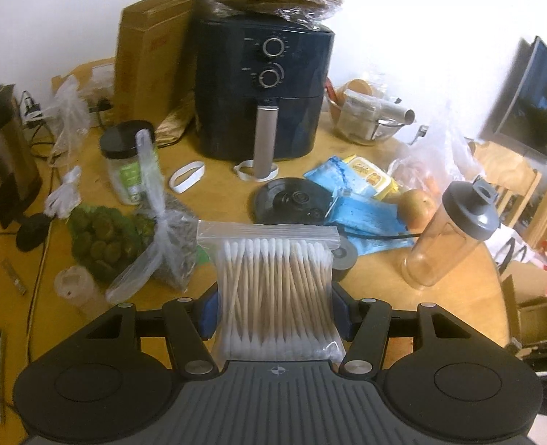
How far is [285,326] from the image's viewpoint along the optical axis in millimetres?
116

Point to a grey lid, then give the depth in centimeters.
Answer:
(472, 212), 23.9 centimeters

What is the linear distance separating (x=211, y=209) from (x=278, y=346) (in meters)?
0.315

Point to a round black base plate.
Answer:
(292, 204)

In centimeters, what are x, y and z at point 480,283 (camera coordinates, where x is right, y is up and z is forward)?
(39.3, -11.0, 38.6)

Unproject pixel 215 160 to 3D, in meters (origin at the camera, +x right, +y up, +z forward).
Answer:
(-0.107, 0.114, 0.477)

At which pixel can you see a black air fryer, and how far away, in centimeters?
(261, 88), 37.9 centimeters

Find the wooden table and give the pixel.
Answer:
(381,284)

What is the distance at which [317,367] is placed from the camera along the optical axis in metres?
0.062

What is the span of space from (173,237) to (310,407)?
0.306m

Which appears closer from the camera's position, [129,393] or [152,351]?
[129,393]

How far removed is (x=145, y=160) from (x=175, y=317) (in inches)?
11.63

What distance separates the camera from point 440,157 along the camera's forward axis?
1.385 ft

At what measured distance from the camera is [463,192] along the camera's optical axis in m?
0.254

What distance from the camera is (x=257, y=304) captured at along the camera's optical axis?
121 millimetres

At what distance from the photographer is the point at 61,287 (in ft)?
0.680

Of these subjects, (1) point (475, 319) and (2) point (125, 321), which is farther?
(1) point (475, 319)

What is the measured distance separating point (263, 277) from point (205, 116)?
37.8 centimetres

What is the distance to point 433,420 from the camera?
1.45 inches

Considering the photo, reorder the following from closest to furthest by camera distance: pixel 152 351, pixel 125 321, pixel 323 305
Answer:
1. pixel 125 321
2. pixel 323 305
3. pixel 152 351

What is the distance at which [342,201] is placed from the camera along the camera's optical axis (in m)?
0.402
